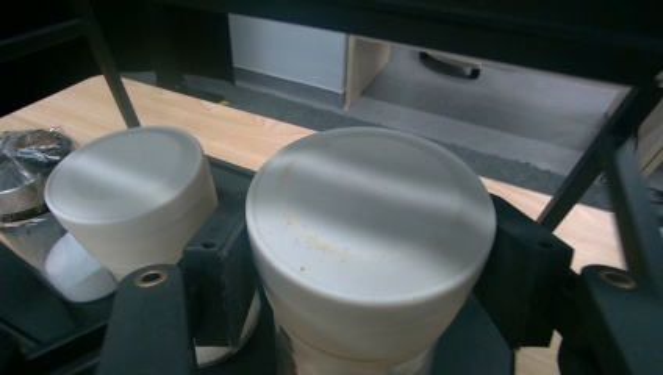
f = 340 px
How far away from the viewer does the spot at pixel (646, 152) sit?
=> 133.3 cm.
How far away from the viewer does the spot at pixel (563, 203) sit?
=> 24.6 cm.
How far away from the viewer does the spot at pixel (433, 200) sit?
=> 7.9 cm.
